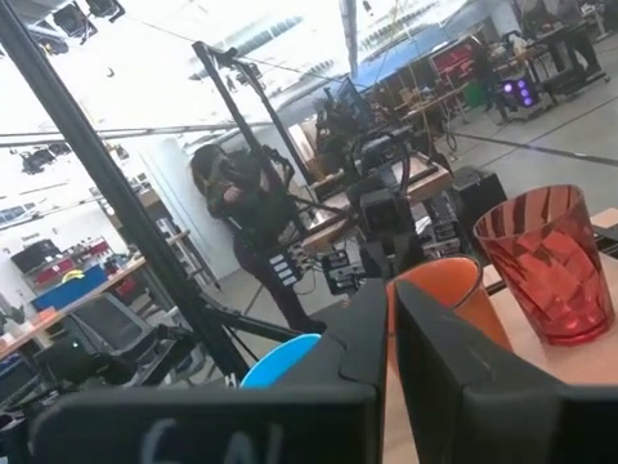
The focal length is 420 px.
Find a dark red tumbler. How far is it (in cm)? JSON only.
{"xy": [533, 231], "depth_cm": 31.7}
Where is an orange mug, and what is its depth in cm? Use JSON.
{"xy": [448, 277], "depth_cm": 37.9}
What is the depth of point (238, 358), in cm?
73.0
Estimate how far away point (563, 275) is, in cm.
32.2
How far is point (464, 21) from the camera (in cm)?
448.3
